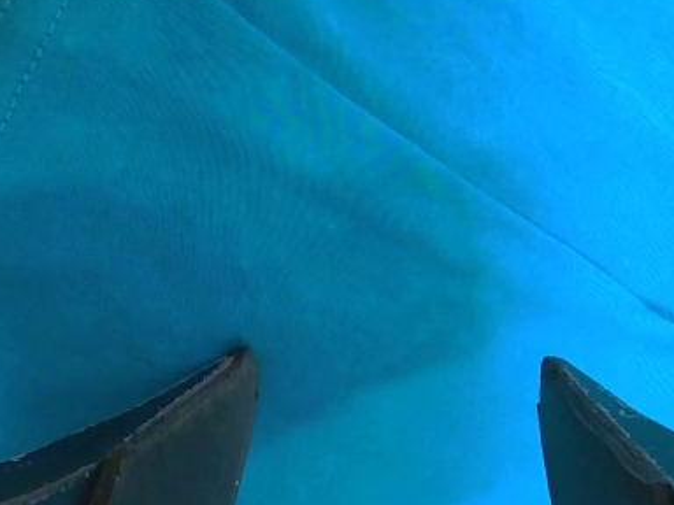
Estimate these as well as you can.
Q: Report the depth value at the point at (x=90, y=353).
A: about 5.5 in
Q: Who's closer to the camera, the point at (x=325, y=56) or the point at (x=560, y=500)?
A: the point at (x=560, y=500)
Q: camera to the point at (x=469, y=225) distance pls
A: about 6.8 in
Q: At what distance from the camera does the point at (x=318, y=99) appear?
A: about 5.8 in
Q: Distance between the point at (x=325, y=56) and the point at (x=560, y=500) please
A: about 4.0 in
